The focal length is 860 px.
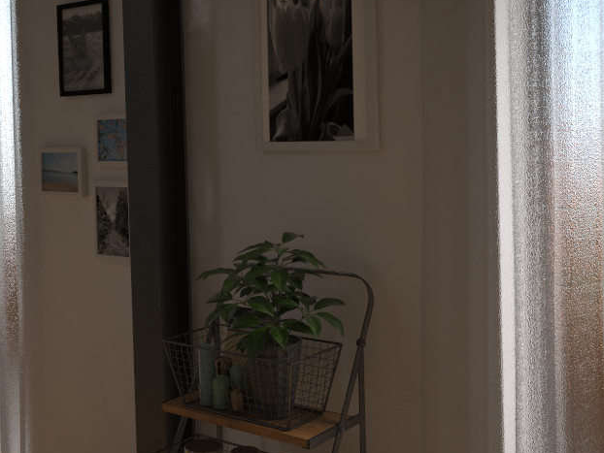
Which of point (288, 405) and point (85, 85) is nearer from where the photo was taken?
point (288, 405)

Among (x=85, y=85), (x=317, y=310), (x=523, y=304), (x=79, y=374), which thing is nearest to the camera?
(x=523, y=304)

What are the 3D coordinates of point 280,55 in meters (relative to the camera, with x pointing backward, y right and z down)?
(-2.49, -0.06, -0.50)

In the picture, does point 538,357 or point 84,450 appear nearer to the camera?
point 538,357

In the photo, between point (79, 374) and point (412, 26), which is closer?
point (412, 26)

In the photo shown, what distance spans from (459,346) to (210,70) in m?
1.13

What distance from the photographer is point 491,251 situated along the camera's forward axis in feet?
7.09

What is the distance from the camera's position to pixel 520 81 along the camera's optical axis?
6.74ft

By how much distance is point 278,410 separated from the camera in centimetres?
228

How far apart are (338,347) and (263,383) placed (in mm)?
366

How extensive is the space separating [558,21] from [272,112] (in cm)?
88

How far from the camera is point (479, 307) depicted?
7.12 ft

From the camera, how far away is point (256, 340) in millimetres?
2207

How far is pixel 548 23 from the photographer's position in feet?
6.71

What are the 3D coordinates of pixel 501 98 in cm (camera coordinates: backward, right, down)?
(-213, 49, -32)

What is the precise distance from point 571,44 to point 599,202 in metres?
0.37

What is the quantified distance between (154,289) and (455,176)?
1.02m

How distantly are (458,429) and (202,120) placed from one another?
1.19 m

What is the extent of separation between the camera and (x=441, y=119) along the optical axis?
2.19 metres

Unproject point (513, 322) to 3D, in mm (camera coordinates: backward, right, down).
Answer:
(-2192, 517, 233)

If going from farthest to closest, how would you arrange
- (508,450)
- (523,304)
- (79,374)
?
(79,374)
(508,450)
(523,304)

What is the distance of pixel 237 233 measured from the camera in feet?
8.79

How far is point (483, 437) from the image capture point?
2.19 m
